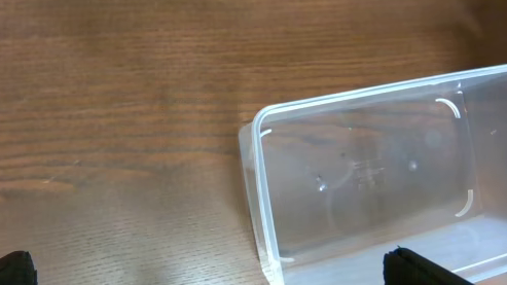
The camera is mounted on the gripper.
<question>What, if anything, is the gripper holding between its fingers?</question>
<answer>Nothing visible</answer>
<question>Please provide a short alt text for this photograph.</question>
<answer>An open, clear plastic container rests on a wood-grain surface, with dark gripper tips at the lower edge.</answer>
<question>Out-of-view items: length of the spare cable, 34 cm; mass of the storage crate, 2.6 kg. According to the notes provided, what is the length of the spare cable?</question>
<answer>34 cm</answer>
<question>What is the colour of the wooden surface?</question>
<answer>The wooden surface is brown.</answer>
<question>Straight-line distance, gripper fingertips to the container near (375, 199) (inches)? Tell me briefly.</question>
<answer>Something like 14.1 inches.</answer>
